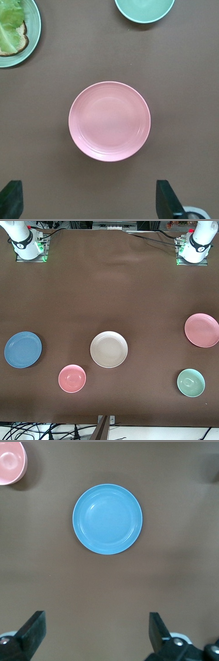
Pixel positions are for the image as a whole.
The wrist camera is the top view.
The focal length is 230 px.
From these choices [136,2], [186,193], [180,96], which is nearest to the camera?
[136,2]

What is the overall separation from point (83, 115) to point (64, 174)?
166 mm

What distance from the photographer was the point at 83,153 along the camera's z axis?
585mm

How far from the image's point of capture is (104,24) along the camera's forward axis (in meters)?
0.537

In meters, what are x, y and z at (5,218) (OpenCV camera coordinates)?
(-0.058, 0.061, 0.126)

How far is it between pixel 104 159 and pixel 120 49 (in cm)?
26.9

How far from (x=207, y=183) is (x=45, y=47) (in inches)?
21.01

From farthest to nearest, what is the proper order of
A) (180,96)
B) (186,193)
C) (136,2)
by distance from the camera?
(186,193) > (180,96) > (136,2)

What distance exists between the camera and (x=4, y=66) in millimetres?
531

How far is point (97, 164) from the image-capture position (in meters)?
0.590

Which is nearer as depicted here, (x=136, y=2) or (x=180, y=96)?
(x=136, y=2)

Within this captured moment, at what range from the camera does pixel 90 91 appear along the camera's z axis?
1.795 feet

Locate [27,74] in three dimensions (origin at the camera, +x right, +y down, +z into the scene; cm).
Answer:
(-20.4, -8.6, 55.4)

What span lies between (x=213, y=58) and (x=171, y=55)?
0.342ft

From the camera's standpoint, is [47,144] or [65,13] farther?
[47,144]

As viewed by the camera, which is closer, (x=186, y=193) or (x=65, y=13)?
(x=65, y=13)

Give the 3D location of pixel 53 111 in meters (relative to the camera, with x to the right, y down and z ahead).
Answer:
(-0.141, 0.005, 0.569)

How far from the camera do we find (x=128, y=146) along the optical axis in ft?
1.854

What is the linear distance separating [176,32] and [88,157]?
0.377m

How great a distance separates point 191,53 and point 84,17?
0.271 metres

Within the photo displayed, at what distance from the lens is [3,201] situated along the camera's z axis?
12.4 cm

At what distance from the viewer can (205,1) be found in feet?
1.737

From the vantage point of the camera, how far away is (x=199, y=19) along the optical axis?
1.756 ft
